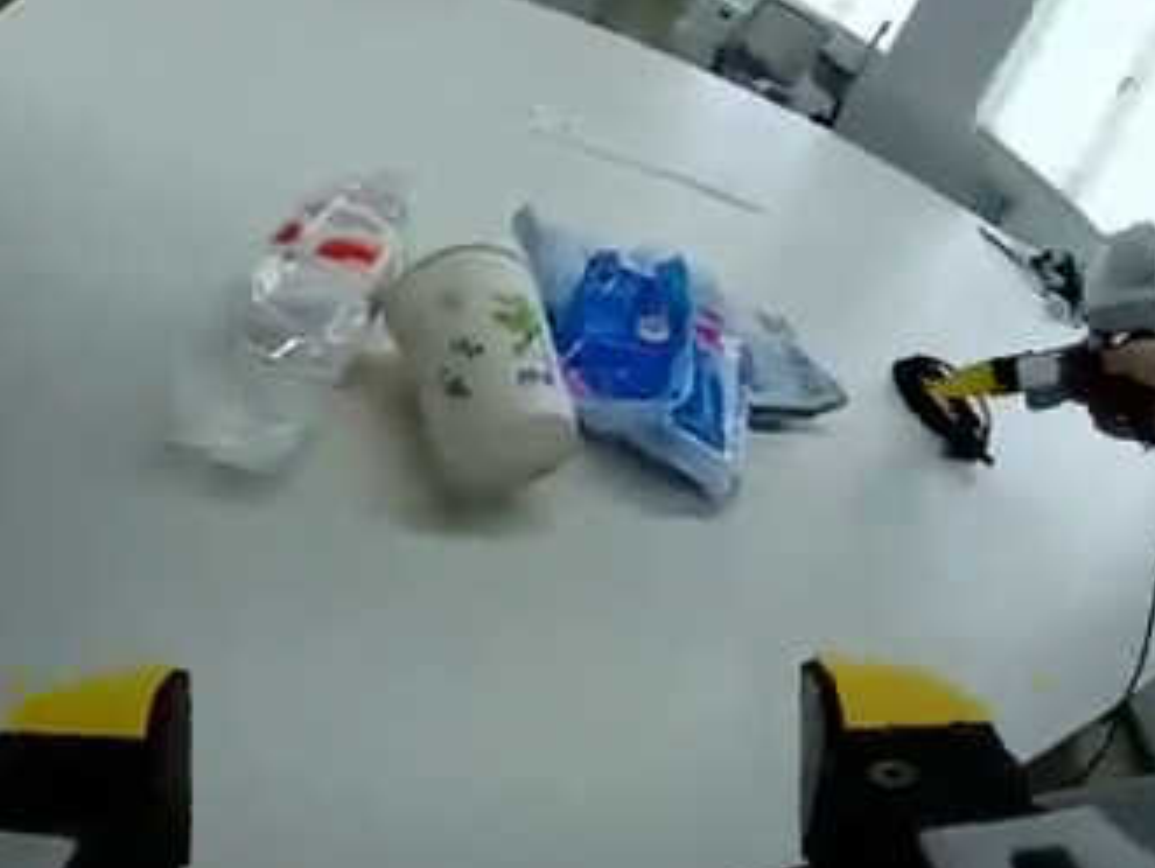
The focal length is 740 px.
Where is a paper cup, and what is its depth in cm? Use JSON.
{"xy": [467, 323], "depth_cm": 28.0}
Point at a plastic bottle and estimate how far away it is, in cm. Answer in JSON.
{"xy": [250, 390], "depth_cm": 26.2}
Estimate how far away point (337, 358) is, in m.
0.274
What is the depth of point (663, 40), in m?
3.249
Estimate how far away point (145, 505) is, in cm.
22.4
